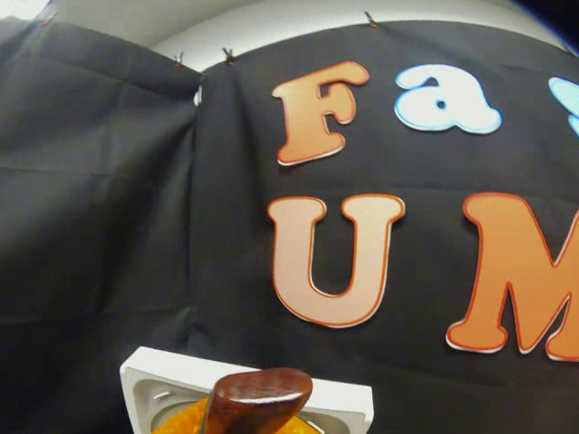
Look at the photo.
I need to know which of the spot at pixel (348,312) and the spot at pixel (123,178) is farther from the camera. The spot at pixel (123,178).
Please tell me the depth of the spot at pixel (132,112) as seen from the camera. 0.821 meters.
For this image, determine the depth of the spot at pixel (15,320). 0.417 meters.
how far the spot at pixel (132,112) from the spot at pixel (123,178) 0.283 meters.
